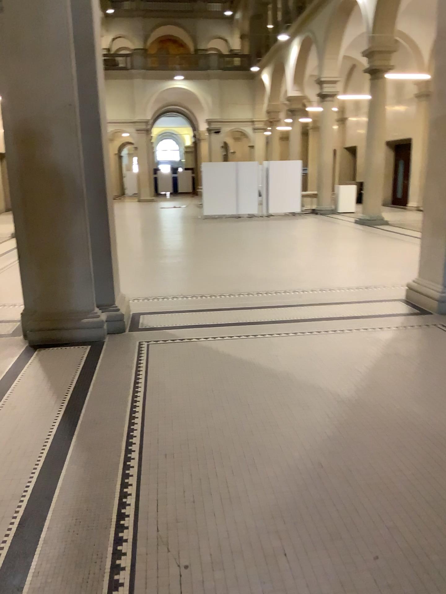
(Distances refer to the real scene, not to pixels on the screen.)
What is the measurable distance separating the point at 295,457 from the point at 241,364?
1398 mm

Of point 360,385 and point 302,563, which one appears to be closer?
point 302,563

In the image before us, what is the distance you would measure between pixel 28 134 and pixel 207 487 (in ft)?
11.3

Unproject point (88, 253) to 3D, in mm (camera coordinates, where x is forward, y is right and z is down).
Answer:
(4785, -1302, -366)

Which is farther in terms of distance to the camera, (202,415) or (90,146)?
(90,146)

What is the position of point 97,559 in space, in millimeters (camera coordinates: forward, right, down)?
(2014, -510, 1102)

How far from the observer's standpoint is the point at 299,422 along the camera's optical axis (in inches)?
122

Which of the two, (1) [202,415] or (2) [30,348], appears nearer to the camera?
(1) [202,415]

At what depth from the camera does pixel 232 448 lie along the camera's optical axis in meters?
2.81

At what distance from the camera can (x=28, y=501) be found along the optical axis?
7.77 ft

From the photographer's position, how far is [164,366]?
4031 mm

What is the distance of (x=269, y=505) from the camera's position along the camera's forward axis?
232 centimetres

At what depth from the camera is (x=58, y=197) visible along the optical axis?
4500mm

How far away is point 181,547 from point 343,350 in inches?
103

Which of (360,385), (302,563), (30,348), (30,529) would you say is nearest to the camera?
(302,563)

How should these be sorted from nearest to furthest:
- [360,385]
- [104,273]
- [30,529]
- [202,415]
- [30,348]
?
1. [30,529]
2. [202,415]
3. [360,385]
4. [30,348]
5. [104,273]

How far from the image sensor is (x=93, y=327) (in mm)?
4785

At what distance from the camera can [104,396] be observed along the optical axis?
350 centimetres

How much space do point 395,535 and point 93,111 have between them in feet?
13.7

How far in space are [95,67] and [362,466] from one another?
408cm

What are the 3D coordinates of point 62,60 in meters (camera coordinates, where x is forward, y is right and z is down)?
(4.29, -1.39, -2.01)

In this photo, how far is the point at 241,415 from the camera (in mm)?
3197

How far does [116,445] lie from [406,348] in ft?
8.90
